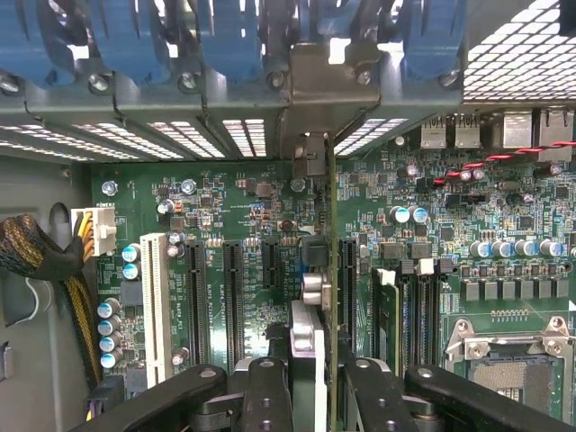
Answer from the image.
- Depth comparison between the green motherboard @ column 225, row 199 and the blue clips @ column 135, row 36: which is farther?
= green motherboard
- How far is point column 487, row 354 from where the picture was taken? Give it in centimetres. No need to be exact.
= 20
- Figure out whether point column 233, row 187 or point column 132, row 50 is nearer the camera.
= point column 132, row 50
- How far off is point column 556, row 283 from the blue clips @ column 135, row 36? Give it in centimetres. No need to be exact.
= 23
